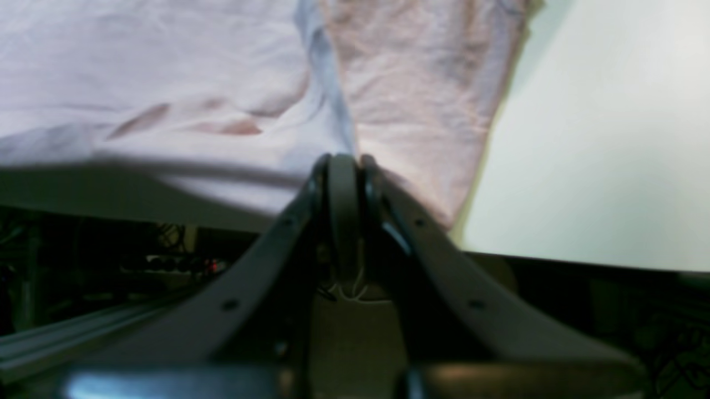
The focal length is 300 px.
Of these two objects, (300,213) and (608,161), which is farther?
(608,161)

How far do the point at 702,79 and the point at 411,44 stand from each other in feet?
0.676

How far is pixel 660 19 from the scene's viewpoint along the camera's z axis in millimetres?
208

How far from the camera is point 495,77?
0.192m

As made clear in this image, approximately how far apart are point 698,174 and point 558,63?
12.0 centimetres

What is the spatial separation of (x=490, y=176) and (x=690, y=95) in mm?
152

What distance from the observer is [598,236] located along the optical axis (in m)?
0.199

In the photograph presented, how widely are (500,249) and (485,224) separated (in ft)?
0.062

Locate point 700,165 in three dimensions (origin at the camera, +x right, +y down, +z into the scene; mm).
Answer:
(233, -23, 201)

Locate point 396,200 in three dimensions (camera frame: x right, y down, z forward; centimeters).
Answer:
(1.3, 0.0, 9.4)

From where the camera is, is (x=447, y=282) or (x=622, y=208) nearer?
(x=447, y=282)

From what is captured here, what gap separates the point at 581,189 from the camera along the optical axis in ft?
0.659

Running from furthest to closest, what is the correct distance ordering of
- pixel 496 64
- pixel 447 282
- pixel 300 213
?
pixel 496 64 > pixel 300 213 > pixel 447 282

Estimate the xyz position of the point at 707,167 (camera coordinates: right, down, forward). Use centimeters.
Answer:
(23.8, -2.2, 20.1)

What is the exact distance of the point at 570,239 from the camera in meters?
0.199

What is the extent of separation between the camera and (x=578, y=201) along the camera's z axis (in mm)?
201

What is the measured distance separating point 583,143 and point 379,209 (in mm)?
186

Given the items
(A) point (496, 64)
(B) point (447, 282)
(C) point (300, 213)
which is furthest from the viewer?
(A) point (496, 64)

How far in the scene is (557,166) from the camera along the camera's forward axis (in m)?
0.202

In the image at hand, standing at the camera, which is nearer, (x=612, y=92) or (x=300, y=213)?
(x=300, y=213)

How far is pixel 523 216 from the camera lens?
0.657 feet

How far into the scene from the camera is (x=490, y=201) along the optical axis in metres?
0.201

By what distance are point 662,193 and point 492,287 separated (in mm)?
225
